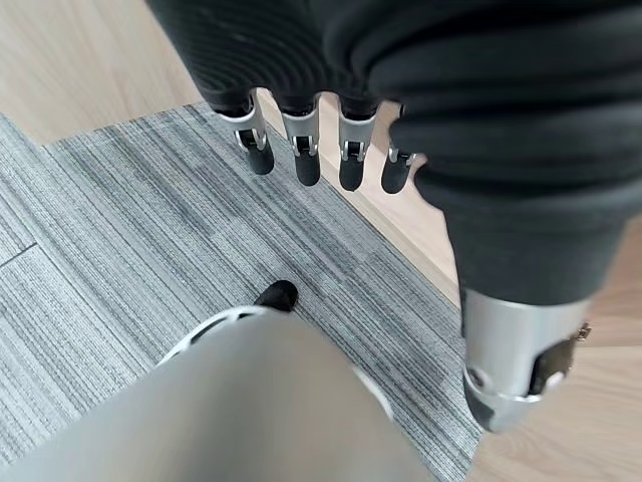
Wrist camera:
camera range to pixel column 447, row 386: 606 millimetres
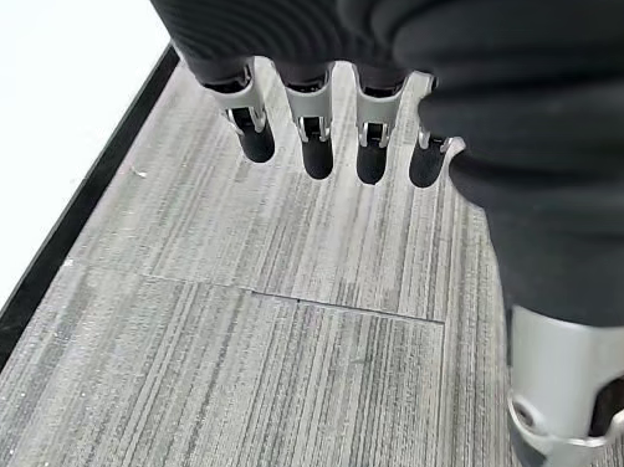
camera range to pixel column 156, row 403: 535 millimetres
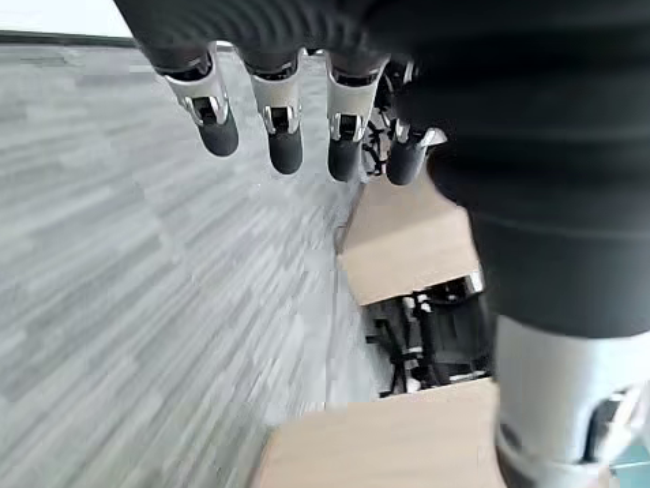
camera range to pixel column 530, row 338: 76 millimetres
